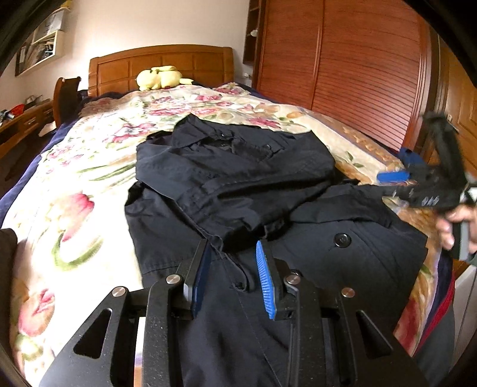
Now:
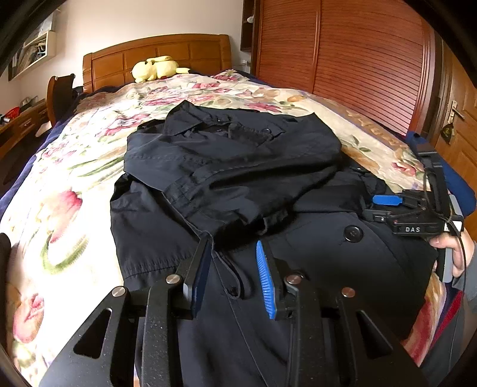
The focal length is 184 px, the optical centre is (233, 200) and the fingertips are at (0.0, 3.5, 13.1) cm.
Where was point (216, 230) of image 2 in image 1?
[225, 235]
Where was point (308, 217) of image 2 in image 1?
[302, 226]
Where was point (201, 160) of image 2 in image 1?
[209, 173]
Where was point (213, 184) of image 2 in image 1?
[221, 195]
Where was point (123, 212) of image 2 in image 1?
[140, 217]
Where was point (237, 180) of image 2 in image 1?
[242, 193]
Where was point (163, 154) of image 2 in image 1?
[174, 165]
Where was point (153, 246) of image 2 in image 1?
[170, 248]
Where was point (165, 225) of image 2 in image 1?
[179, 229]
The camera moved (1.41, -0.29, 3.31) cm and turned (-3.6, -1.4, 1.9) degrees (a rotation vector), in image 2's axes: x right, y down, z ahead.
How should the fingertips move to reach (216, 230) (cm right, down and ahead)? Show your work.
Same point in image 1: (225, 235)
Lens distortion: small
Without the rotation = (225, 235) rotated by (3.6, 1.4, -1.9) degrees = (231, 223)
Shift in x = 231 - 216 = 15 px
Pixels from centre = 231 - 233 = -2 px
Depth = (focal length × move right - pixels from centre × move ahead) / shift = (184 × 1.41 - (-2) × 3.31) / 15 = (259.44 - (-6.62)) / 15 = 266.06 / 15 = 17.7 cm
Right of the camera = (x - centre x) × depth / focal length = (216 - 233) × 17.7 / 184 = -1.6 cm
Down from the camera = (y - centre y) × depth / focal length = (230 - 200) × 17.7 / 184 = 2.9 cm
Offset = (right, down, depth) - fingertips = (-1.6, 2.9, 17.7) - (0.0, 3.5, 13.1) = (-1.6, -0.6, 4.6) cm
Between the fingers? no
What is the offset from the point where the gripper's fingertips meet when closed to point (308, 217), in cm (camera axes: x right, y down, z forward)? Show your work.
Same point in image 1: (302, 226)
Lens distortion: small
Without the rotation = (302, 226) rotated by (3.6, 1.4, -1.9) degrees = (307, 212)
Shift in y = 212 - 217 = -5 px, too small to triangulate
Estimated depth ≈ 21.2 cm
Right of the camera ≈ 9.2 cm
Down from the camera ≈ 2.0 cm
Offset = (right, down, depth) - fingertips = (9.2, 2.0, 21.2) - (0.0, 3.5, 13.1) = (9.2, -1.5, 8.1) cm
Between the fingers? no
